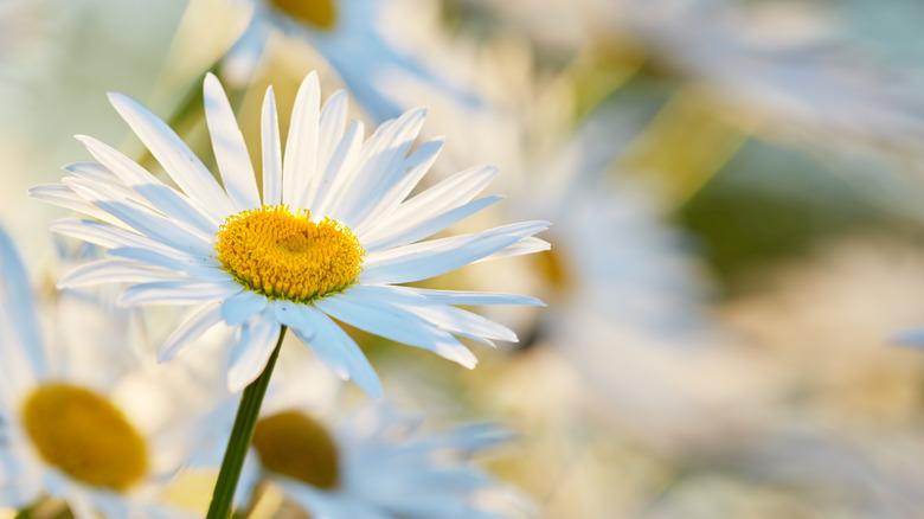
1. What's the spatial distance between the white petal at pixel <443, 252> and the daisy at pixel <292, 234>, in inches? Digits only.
0.8
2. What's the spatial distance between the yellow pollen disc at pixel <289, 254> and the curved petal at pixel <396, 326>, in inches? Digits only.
0.9
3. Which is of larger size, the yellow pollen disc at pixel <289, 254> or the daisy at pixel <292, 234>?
daisy
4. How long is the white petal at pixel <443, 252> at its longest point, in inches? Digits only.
0.9
